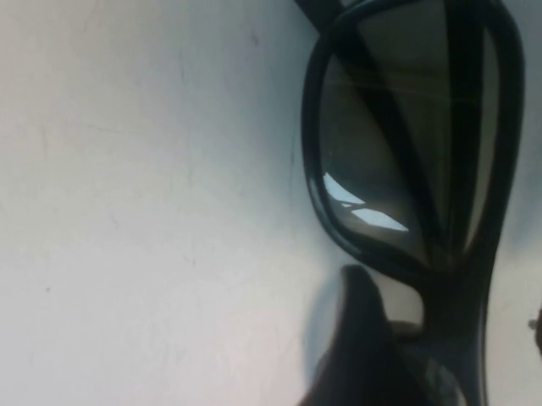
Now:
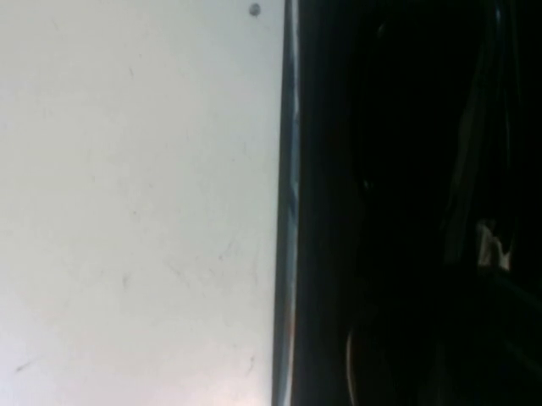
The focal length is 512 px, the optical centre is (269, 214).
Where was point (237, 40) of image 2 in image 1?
out of view
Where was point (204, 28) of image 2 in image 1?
out of view
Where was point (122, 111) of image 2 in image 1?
out of view
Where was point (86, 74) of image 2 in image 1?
out of view
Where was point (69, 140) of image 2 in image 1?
out of view
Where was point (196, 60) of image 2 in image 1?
out of view
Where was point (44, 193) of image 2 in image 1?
out of view
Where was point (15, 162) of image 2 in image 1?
out of view
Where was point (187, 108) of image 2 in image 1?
out of view
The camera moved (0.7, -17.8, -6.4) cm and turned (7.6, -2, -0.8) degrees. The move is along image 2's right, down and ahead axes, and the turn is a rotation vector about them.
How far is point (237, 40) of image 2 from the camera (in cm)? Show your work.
Match in image 1: out of view, so can't triangulate
Depth by eye ≈ 15.9 cm
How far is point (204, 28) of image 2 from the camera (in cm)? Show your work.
Match in image 1: out of view, so can't triangulate
Depth by eye ≈ 15.8 cm
